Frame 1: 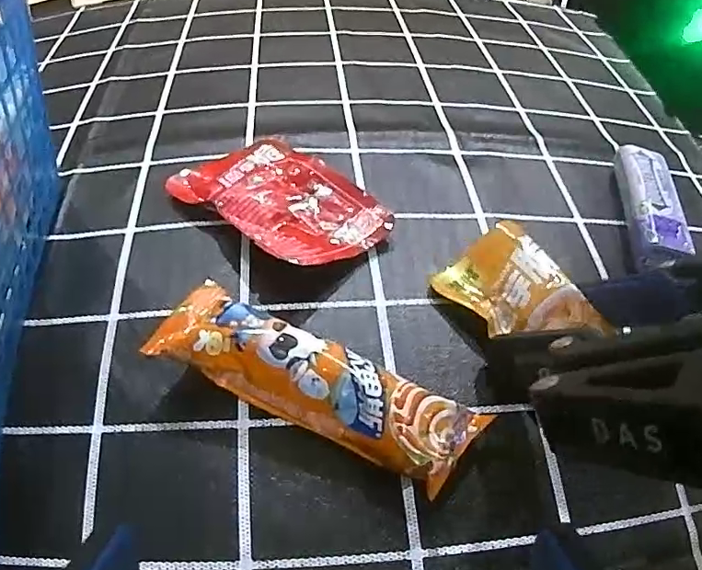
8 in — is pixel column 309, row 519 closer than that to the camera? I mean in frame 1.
Yep
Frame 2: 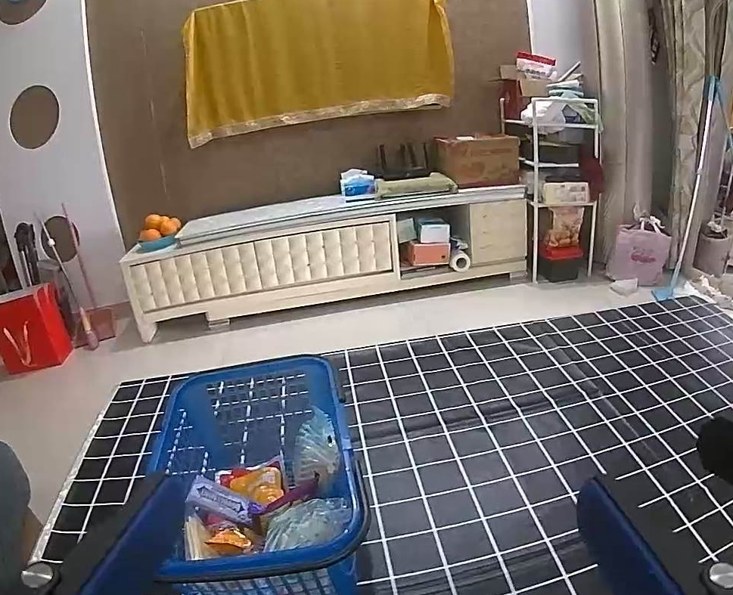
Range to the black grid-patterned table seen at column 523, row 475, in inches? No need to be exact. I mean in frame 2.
18
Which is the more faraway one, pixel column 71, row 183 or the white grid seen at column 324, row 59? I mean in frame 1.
white grid seen at column 324, row 59
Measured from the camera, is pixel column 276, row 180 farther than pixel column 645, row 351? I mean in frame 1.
Yep
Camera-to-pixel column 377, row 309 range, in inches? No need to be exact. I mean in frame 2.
76
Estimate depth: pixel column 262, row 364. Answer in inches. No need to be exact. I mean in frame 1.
6
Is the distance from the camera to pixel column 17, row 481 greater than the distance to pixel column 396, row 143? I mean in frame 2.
Nope
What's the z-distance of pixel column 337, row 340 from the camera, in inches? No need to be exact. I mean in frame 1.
8
